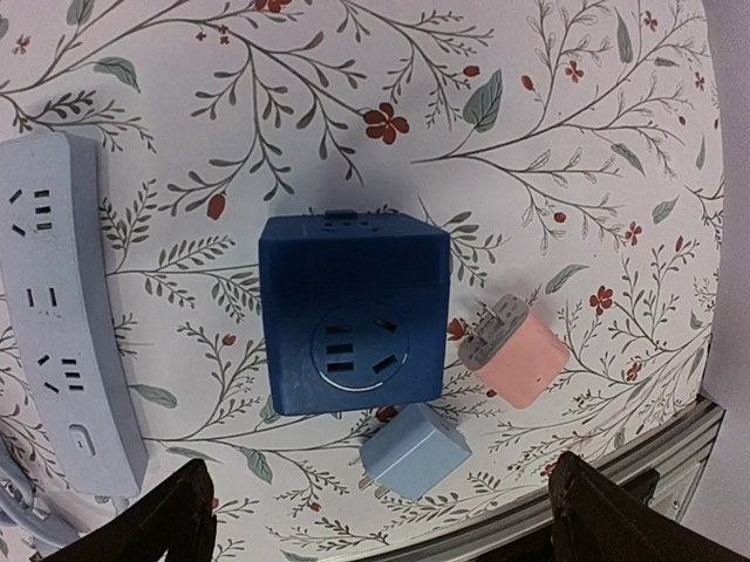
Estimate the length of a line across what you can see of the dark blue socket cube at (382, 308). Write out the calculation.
Physical size ≈ 5.7 cm
Opposite edges: (262, 316), (448, 304)
Size in the image = √((448 - 262)² + (316 - 304)²) = 186 px
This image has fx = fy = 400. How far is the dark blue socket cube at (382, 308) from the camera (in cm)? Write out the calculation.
Depth = focal length × physical size / size in the image = 400 × 5.7 / 186 = 12.3 cm
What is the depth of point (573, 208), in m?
0.194
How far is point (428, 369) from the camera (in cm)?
12.9
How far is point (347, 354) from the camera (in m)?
0.122
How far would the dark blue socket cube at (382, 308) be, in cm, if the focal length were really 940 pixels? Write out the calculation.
Depth = focal length × physical size / size in the image = 940 × 5.7 / 186 = 28.8 cm
